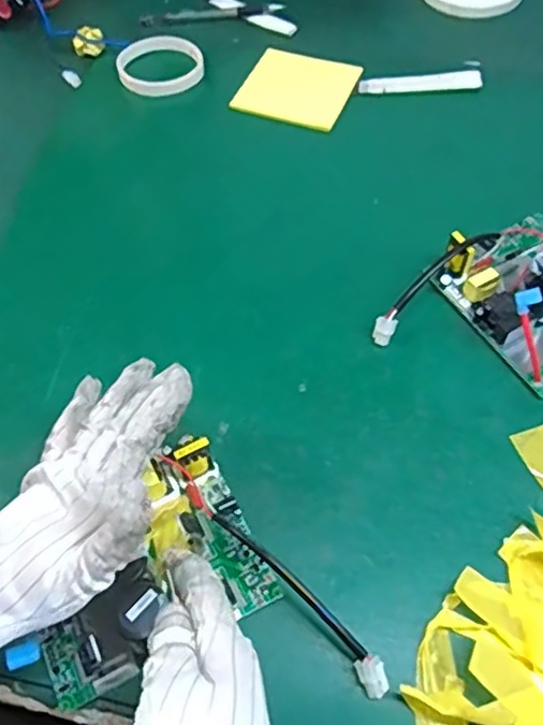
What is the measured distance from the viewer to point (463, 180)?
1.995ft

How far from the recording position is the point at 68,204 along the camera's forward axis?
0.601 m

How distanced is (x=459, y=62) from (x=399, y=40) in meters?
0.078

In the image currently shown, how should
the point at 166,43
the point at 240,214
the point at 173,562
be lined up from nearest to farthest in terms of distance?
the point at 173,562 < the point at 240,214 < the point at 166,43

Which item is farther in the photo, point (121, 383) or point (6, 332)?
point (6, 332)

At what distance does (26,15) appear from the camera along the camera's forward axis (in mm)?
806

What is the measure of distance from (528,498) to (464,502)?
42 millimetres

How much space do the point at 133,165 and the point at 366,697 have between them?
482 millimetres

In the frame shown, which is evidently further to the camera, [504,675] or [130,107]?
[130,107]

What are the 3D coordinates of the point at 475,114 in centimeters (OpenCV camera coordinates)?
(19.9, -24.1, 65.6)

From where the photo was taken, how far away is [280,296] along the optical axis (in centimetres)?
54.7

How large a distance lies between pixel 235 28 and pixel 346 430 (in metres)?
0.521

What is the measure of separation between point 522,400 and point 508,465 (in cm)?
5.3

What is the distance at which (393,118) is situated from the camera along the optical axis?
2.179 feet

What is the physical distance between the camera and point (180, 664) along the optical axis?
29.7cm

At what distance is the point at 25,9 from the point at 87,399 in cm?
60.1

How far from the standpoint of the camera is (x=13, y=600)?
0.325m

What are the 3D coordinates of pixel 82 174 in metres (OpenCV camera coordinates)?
(-0.176, -0.174, 0.624)

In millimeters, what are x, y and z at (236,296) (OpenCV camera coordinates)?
(-28, -53, 549)

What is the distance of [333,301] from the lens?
0.544m

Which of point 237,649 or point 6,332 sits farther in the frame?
point 6,332

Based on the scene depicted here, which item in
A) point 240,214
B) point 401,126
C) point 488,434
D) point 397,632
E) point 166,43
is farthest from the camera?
point 166,43

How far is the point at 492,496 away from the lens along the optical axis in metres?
0.451
